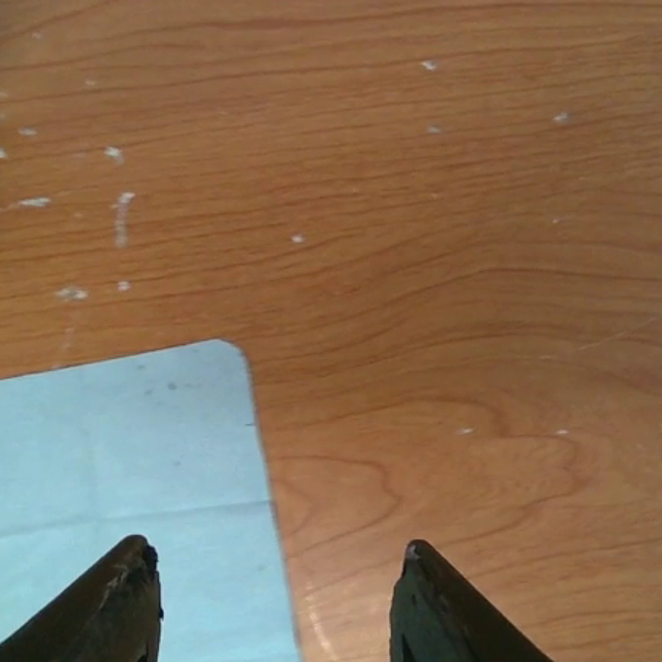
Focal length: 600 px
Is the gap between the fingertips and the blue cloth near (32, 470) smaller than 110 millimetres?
no
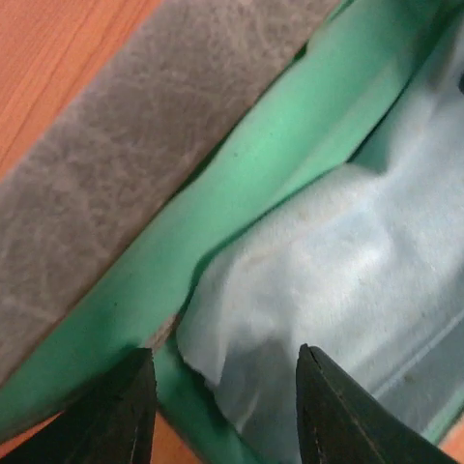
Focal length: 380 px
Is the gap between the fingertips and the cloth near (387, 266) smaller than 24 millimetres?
no
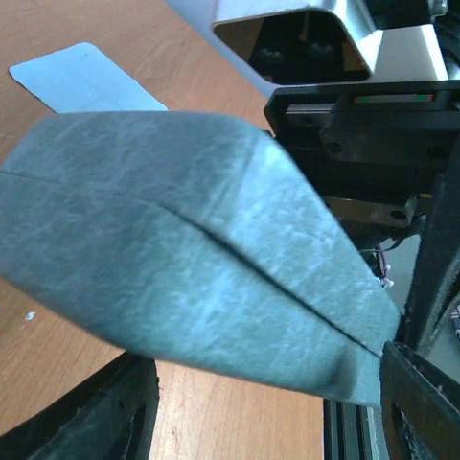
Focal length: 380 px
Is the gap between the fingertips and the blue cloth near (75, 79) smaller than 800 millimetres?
yes
